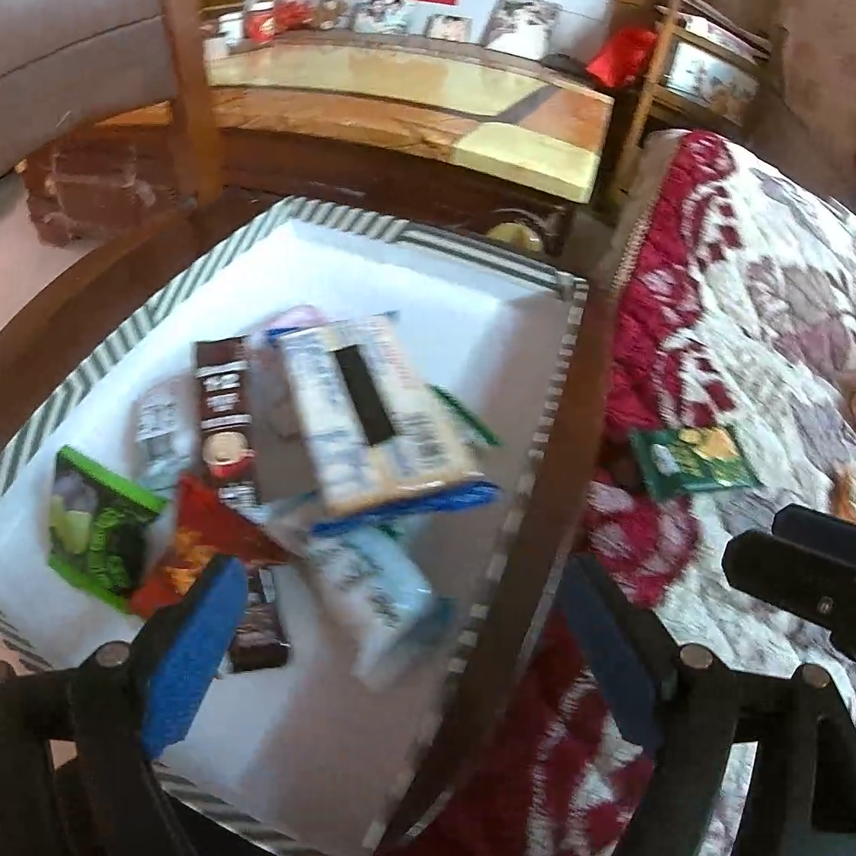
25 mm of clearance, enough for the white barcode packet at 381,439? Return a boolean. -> false
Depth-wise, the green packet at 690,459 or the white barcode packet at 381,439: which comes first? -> the white barcode packet
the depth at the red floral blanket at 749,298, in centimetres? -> 38.4 cm
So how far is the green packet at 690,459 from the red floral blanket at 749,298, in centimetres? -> 28.9 cm
